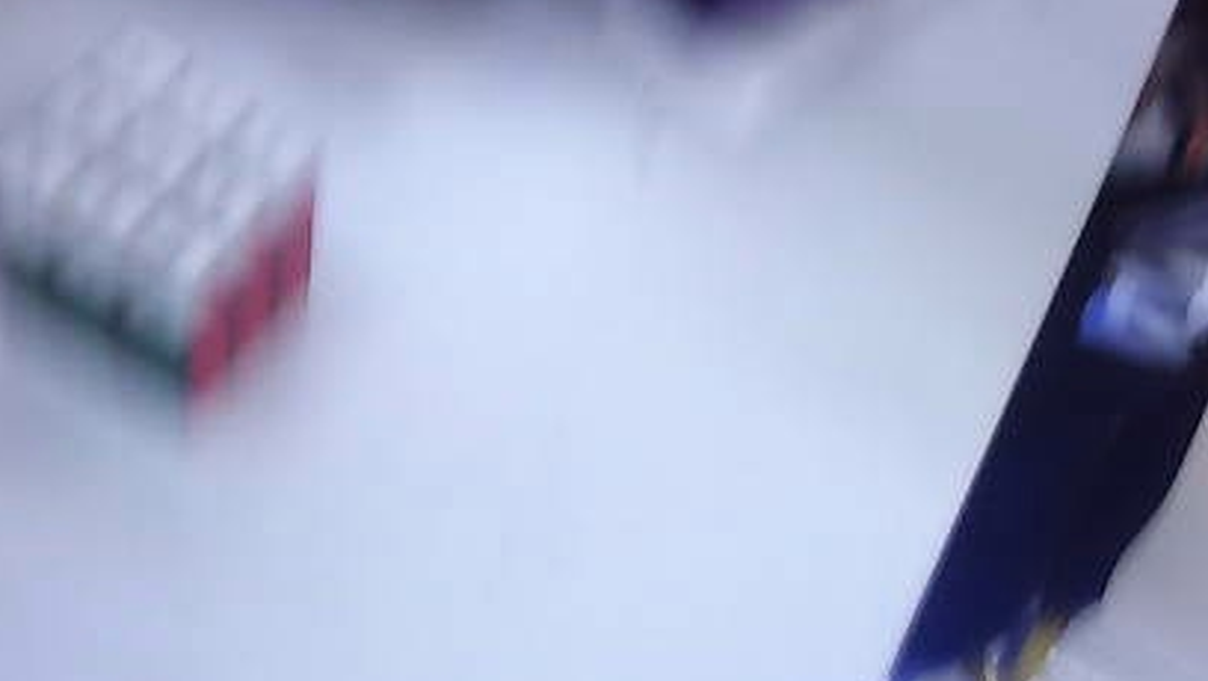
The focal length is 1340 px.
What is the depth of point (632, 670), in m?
0.38
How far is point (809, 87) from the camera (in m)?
0.48
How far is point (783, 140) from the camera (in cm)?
46.8
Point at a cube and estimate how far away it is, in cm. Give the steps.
Location: (146, 199)
Endpoints: (81, 317), (241, 93)
Size in pixels = √((241 − 81)² + (317 − 93)²) = 275 px
True size ≈ 7.0 cm
Distance = focal length × true size / size in pixels = 1340 × 7.0 / 275 = 34.1 cm
